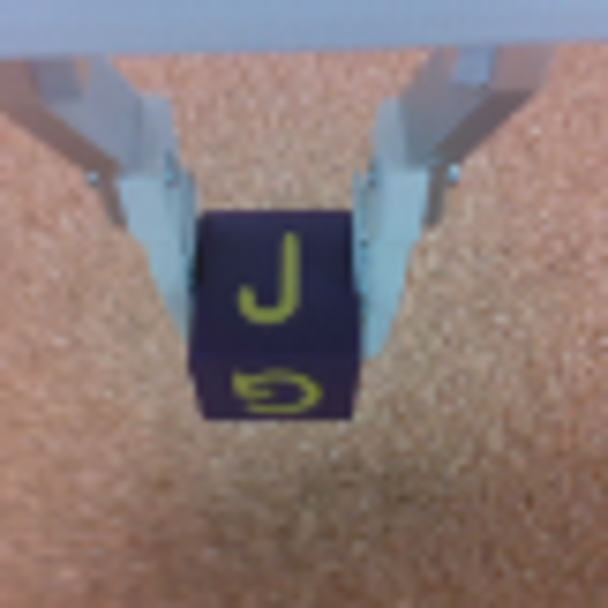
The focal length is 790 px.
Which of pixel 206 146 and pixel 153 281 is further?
pixel 206 146

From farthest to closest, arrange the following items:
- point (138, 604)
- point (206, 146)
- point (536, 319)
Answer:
point (206, 146) → point (536, 319) → point (138, 604)

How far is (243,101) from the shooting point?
32.9 centimetres

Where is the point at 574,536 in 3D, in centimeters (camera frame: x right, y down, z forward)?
(8.4, 7.2, 24.7)

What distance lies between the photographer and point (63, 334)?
0.277 meters

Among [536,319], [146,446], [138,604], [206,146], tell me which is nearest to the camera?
[138,604]

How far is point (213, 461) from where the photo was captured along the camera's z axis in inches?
10.09

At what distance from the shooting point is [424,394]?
26.8 cm

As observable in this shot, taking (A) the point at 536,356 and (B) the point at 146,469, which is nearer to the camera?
(B) the point at 146,469

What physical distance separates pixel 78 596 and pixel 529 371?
0.532 ft

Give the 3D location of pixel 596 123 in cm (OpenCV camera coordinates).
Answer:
(12.0, -7.4, 32.7)

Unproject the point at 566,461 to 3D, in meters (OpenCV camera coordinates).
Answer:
(0.085, 0.051, 0.258)

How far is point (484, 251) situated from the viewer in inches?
11.64

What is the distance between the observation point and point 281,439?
260mm

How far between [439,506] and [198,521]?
2.98 inches

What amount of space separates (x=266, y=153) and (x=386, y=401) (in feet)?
0.374

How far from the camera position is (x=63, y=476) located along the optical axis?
254 mm

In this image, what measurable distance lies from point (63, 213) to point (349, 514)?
154mm

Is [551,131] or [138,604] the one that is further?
[551,131]

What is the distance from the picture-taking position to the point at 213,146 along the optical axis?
0.317m

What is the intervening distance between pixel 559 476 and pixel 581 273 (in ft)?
0.259

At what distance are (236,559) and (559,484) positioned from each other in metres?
0.105

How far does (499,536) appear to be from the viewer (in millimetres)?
246
